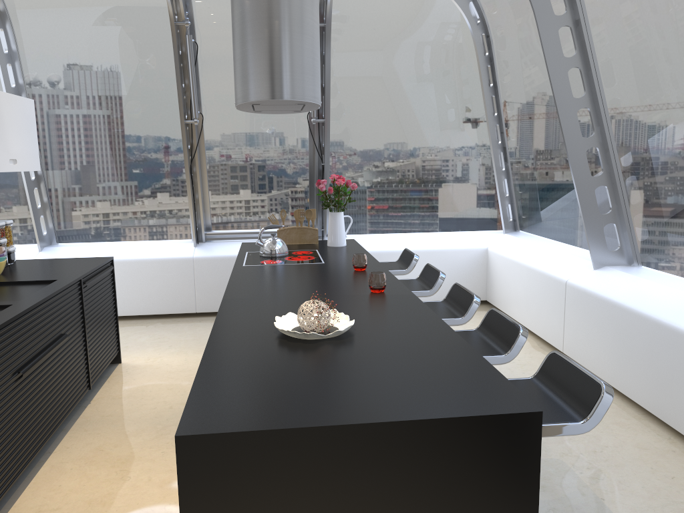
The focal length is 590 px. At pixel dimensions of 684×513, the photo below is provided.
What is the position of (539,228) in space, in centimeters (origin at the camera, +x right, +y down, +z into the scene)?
(205, -29, 615)

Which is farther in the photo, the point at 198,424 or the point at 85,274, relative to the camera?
the point at 85,274

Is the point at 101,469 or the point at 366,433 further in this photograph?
the point at 101,469

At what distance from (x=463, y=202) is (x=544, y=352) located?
2.29 metres

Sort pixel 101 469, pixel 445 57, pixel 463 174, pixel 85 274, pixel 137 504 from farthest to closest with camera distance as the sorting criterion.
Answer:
pixel 463 174, pixel 445 57, pixel 85 274, pixel 101 469, pixel 137 504

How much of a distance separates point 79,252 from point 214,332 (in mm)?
4095

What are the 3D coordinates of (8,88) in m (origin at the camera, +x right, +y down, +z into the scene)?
(-3.01, -1.51, 5.34)

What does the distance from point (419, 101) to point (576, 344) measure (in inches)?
116

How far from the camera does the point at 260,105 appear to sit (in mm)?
4061

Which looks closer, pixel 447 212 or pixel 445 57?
pixel 445 57

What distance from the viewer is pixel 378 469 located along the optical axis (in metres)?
1.63

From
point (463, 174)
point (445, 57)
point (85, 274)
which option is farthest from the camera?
point (463, 174)

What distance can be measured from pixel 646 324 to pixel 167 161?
4586 mm

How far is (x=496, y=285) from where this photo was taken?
604cm

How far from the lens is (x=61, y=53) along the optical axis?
5.49 m

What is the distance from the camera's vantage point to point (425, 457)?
1.64 metres

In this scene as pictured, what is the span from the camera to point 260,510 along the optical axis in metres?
1.60

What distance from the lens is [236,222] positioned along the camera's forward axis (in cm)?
640

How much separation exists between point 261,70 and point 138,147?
273cm

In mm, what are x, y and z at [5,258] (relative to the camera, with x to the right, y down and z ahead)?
(-2191, 11, 3851)

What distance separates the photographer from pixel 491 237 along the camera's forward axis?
6.50 m

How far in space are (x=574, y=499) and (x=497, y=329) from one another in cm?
87

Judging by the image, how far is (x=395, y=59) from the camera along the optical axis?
5859mm
